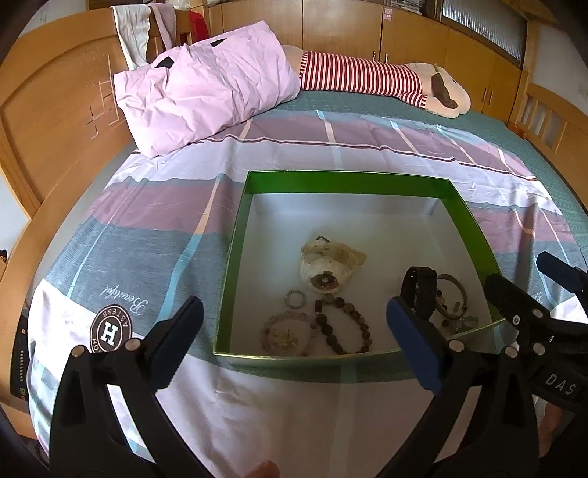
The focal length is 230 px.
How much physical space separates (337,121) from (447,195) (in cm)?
37.4

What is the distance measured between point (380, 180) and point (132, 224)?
15.11 inches

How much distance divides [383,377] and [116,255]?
0.38 metres

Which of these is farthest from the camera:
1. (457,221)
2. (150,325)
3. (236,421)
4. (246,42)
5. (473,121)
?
(473,121)

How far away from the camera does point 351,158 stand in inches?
16.34

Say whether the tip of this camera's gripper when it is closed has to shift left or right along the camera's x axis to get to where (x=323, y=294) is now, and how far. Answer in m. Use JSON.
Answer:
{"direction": "right", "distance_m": 0.032}

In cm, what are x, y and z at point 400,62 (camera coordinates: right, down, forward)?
(54.0, -86.8, 80.0)

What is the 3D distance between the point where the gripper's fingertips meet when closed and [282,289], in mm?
113

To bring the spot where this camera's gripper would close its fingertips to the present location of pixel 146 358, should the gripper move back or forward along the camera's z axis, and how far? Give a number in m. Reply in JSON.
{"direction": "back", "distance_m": 0.077}

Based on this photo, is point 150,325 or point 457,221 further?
point 457,221

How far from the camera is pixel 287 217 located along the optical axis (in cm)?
30.6

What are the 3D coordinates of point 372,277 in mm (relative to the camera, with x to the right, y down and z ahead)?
(91, 50, 247)

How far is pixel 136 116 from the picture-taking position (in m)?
0.39

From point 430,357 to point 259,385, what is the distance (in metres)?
0.17

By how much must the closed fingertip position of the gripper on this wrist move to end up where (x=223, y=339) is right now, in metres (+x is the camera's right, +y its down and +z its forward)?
(-0.052, 0.044, 0.019)

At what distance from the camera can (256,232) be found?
0.28m

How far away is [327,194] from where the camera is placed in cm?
28.3

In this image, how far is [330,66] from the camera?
69.7 cm

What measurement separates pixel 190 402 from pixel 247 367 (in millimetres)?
72

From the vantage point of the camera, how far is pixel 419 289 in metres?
0.18

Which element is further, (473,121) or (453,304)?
(473,121)

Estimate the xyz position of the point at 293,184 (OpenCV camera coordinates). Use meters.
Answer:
(-0.001, -0.060, 0.273)

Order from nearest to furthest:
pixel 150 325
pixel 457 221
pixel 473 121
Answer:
pixel 150 325 < pixel 457 221 < pixel 473 121

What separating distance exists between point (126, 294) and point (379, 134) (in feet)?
1.97

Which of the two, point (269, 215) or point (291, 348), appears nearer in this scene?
point (291, 348)

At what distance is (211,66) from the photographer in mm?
417

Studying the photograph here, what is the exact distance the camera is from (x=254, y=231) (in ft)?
0.91
